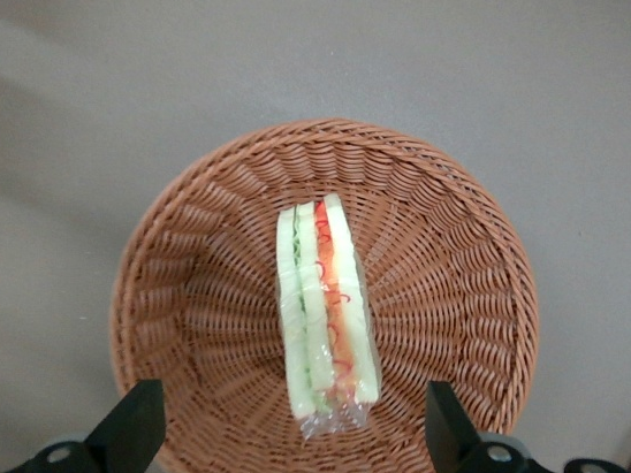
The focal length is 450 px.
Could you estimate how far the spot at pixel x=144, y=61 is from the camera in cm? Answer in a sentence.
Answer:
The estimated depth of the spot at pixel x=144, y=61 from the camera is 34 cm.
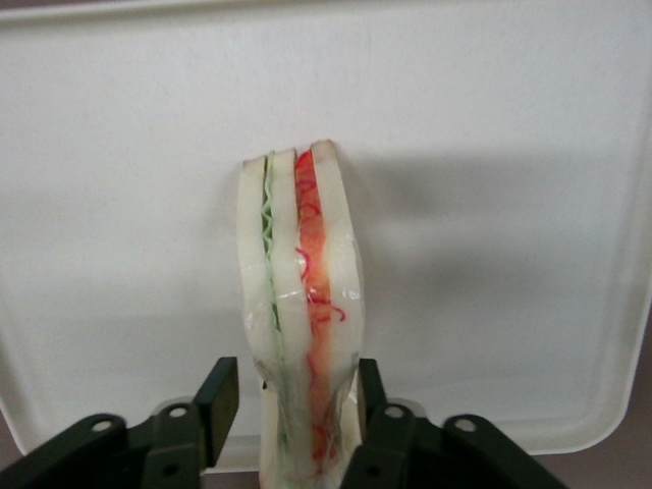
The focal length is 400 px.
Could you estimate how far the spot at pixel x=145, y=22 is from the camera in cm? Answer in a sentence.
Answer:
The estimated depth of the spot at pixel x=145, y=22 from the camera is 18 cm.
